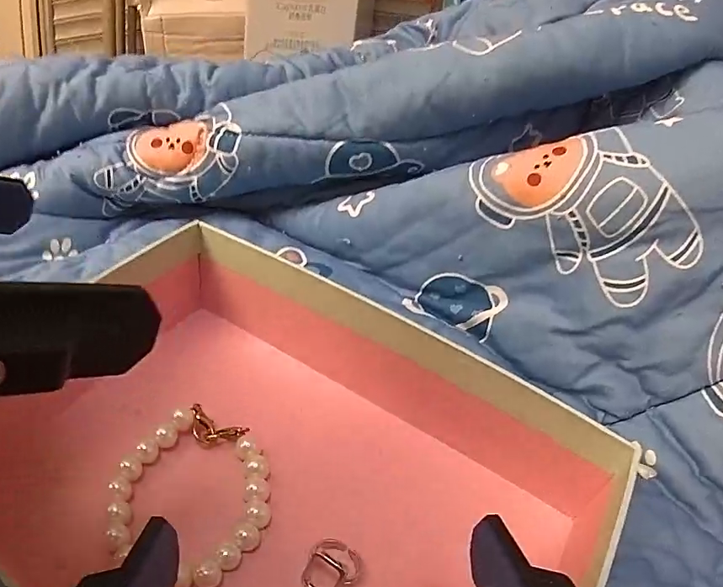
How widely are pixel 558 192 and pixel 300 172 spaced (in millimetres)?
137

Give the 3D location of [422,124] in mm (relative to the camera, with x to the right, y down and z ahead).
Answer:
(33, -92, 267)

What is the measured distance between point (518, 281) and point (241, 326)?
0.134 meters

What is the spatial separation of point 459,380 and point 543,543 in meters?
0.071

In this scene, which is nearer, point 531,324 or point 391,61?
point 531,324

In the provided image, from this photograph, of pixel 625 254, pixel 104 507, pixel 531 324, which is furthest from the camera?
pixel 531 324

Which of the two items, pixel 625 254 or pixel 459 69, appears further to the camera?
pixel 459 69

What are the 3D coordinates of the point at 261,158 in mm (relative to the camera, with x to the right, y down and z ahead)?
(-53, -74, 271)

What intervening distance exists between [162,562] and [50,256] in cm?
22.3

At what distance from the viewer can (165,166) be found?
10.64 inches

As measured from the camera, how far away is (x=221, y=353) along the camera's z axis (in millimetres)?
223

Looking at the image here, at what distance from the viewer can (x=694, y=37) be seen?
243 mm

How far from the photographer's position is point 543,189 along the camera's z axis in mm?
227

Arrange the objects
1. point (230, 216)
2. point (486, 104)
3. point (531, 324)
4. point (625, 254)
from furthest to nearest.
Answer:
point (230, 216) → point (486, 104) → point (531, 324) → point (625, 254)

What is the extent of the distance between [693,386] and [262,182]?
0.811ft

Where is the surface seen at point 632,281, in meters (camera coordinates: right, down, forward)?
(0.122, -0.010, 0.211)

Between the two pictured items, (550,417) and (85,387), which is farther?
(85,387)

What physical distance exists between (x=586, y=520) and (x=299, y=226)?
0.215m

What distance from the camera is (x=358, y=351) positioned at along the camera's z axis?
7.96 inches

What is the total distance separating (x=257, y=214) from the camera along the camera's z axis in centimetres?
31.0

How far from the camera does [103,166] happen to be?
0.859 feet

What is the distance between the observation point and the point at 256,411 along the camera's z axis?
0.200 metres

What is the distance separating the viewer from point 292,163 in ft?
0.901
